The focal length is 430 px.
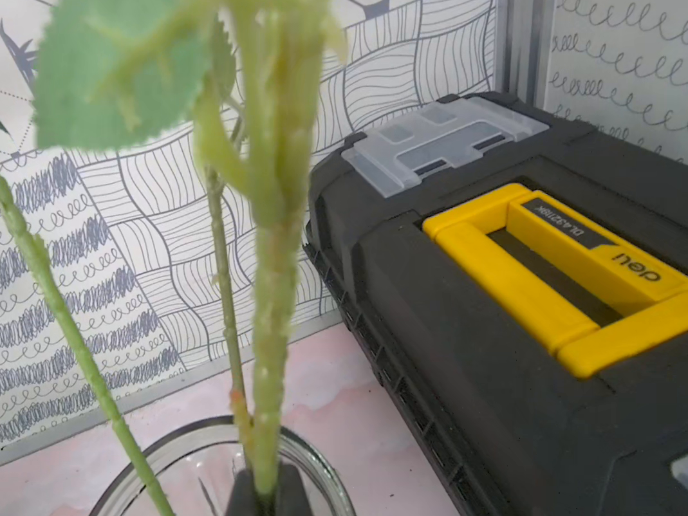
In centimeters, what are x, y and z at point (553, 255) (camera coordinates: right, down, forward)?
(11.3, -0.2, 27.0)

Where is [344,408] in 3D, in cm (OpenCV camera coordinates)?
(-0.4, 12.7, 40.6)

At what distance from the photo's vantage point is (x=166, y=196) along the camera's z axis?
0.363 meters

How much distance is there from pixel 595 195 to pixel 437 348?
0.126 m

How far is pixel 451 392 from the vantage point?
24.8 centimetres

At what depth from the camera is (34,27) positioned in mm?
262

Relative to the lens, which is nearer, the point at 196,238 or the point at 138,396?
the point at 196,238

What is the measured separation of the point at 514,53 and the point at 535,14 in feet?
0.099

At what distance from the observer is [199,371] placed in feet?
1.561

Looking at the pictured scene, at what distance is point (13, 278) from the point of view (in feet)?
1.116

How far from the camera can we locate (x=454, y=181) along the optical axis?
30.9cm

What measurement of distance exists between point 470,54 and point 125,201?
334 millimetres

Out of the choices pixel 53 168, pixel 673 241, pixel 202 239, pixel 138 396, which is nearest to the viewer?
pixel 673 241

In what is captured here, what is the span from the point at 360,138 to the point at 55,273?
0.298 meters

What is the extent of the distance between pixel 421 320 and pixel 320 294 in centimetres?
25.3

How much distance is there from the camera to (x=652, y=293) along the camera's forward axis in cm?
22.6

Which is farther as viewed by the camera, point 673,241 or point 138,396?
point 138,396

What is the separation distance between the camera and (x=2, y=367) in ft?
1.242

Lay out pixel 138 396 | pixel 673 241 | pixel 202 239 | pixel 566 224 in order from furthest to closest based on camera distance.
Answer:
pixel 138 396 > pixel 202 239 > pixel 566 224 > pixel 673 241

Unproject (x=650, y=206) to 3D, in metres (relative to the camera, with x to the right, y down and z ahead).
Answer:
(0.157, -0.026, 0.264)

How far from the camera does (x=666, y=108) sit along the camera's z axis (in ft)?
1.129

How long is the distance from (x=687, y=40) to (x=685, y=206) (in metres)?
0.123

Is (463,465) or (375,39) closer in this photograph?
(463,465)
